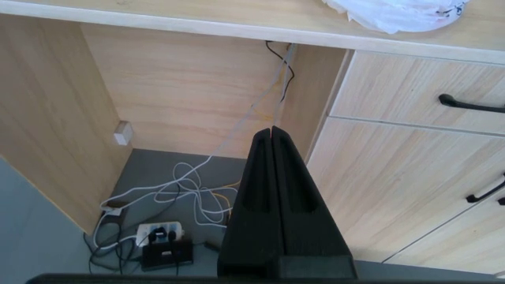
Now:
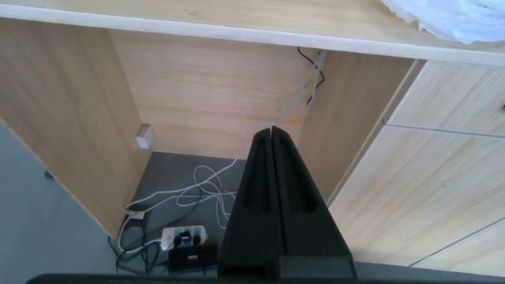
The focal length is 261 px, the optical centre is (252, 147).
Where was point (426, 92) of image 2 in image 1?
[361, 83]
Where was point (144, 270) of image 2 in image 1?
[117, 265]
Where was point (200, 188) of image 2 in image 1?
[178, 184]
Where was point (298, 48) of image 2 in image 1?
[266, 43]
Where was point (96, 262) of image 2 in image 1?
[70, 258]
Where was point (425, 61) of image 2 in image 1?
[353, 50]
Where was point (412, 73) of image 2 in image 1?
[345, 64]
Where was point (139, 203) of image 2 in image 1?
[115, 200]
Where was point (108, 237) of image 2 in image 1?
[83, 233]
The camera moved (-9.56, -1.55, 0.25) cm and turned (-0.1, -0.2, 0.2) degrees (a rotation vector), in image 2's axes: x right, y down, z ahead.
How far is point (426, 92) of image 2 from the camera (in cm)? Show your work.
Match in image 1: (361, 83)
Lens distortion: small
Corrected for the turn = (361, 83) rotated by (0.1, 0.2, -0.2) degrees = (362, 82)
Parallax in x = 362 - 426 = -64 px
Pixels from centre = 362 - 252 = 110 px
Depth = (focal length * move right - pixels from centre * move ahead) / parallax = (261 * (-9.56) - 110 * 0.25) / (-64) = (-2495.16 - 27.5) / (-64) = -2522.66 / (-64) = 39.4 cm
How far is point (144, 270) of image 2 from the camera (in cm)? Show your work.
Match in image 1: (117, 265)
Lens distortion: small
Corrected for the turn = (117, 265) rotated by (0.1, 0.2, -0.2) degrees = (119, 265)
Parallax in x = 119 - 144 = -25 px
Pixels from centre = 119 - 252 = -133 px
Depth = (focal length * move right - pixels from centre * move ahead) / parallax = (261 * (-9.56) - (-133) * 0.25) / (-25) = (-2495.16 - (-33.25)) / (-25) = -2461.91 / (-25) = 98.5 cm
